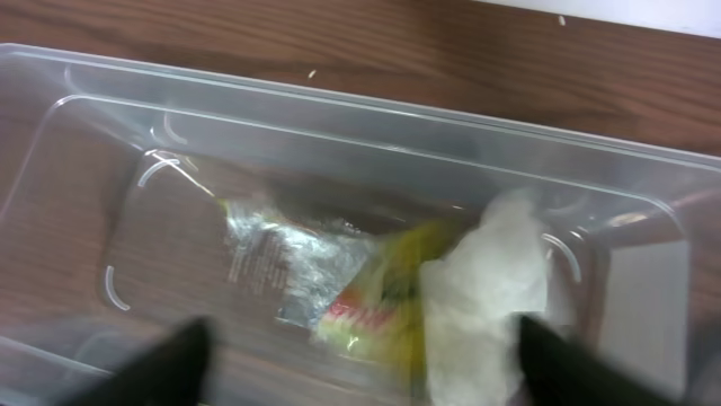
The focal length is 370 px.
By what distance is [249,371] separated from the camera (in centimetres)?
21.4

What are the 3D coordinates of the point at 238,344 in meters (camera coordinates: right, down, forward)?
(-0.075, 0.084, 0.218)

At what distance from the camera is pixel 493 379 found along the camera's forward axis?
18.2 centimetres

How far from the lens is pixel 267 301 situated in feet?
0.726

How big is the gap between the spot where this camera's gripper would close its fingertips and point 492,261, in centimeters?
11.1

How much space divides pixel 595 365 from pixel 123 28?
0.355 m

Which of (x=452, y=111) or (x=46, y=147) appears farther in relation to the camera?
(x=46, y=147)

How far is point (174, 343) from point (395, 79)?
216mm

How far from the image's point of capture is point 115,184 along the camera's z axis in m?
0.250

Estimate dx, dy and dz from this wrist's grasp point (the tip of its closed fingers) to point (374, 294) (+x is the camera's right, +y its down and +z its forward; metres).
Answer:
(0.008, 0.020, 0.121)

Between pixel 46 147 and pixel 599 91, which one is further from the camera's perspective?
pixel 46 147

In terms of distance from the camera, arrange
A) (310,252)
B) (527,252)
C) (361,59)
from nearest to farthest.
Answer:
1. (527,252)
2. (310,252)
3. (361,59)

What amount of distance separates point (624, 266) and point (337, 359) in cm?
17.2

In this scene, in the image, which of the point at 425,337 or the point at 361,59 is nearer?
the point at 425,337

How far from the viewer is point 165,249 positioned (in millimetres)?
235

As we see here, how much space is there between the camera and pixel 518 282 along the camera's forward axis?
18.5 centimetres

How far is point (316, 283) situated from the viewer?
22.1 centimetres

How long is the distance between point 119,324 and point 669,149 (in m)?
0.356

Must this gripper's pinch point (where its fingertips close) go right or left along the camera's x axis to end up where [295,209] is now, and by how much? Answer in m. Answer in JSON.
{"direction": "left", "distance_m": 0.042}

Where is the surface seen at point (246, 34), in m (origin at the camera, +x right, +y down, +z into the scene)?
(-0.087, -0.125, 0.269)

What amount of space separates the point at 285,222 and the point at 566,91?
198mm

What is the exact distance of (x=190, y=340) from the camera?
79 millimetres

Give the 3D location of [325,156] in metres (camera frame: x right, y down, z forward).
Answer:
(-0.025, -0.030, 0.237)

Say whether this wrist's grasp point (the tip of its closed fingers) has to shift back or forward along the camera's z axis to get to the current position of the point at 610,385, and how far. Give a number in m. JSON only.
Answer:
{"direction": "back", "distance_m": 0.035}

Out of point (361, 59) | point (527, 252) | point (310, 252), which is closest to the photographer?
point (527, 252)

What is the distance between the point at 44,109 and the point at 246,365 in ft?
0.810

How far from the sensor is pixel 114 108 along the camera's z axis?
0.263 meters
